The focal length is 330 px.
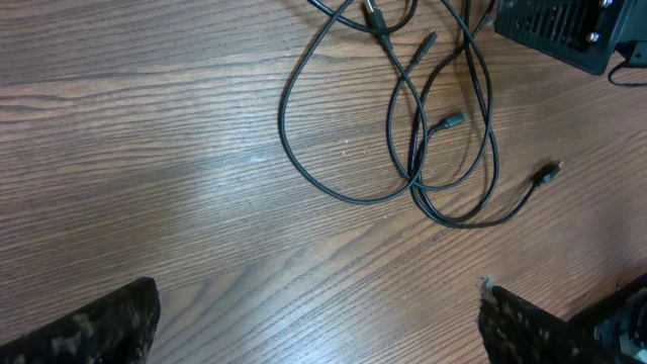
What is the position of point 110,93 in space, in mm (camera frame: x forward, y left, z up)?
(227, 149, 62)

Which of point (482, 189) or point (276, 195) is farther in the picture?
point (482, 189)

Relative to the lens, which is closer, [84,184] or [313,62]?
[84,184]

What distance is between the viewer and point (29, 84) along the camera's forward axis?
21.1cm

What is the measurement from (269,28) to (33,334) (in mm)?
256

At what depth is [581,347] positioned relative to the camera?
0.06 meters

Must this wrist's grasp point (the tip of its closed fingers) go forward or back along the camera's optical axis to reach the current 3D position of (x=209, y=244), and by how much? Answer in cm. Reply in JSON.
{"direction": "forward", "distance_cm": 16.0}

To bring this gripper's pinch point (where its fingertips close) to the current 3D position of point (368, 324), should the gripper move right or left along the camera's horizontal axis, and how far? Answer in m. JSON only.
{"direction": "right", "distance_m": 0.042}

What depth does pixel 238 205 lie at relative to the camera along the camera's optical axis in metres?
0.26

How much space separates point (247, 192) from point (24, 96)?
0.16 meters

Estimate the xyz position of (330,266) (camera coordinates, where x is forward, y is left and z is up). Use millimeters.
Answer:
(293, -5, -74)

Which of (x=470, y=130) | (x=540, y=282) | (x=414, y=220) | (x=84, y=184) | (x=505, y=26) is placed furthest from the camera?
(x=540, y=282)

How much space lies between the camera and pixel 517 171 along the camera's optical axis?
0.37m

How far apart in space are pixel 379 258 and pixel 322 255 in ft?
0.19

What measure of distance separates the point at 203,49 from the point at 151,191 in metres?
0.11

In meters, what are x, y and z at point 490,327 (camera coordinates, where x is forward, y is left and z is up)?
(0.091, -0.046, -0.040)

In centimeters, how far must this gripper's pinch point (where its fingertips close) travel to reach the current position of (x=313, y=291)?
20.2

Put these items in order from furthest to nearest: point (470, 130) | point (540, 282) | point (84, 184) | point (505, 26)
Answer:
1. point (540, 282)
2. point (470, 130)
3. point (505, 26)
4. point (84, 184)

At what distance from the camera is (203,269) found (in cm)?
25.4

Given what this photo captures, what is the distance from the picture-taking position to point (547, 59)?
1.265 feet

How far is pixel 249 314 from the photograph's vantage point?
268 millimetres

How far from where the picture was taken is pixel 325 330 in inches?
11.54

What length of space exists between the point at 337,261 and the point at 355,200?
0.06m

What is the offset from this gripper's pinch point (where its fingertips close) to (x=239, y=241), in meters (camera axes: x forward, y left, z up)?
(0.168, 0.068, -0.013)

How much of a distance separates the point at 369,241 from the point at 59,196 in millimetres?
241

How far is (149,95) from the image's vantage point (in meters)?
0.24
